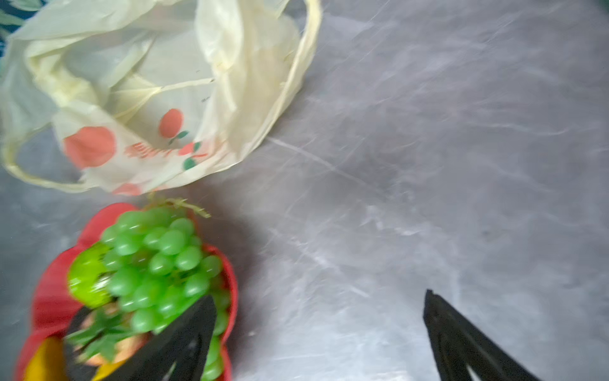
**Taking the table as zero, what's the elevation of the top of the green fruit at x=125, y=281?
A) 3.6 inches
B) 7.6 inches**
A

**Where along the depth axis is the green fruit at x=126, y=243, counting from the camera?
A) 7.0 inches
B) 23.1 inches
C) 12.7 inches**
A

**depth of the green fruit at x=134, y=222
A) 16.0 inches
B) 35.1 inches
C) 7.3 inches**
C

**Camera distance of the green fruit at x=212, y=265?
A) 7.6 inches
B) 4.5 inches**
A

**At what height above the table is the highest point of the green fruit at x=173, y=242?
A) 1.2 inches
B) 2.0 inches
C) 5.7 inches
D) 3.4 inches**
D

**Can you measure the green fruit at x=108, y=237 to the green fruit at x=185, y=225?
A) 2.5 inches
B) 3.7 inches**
A

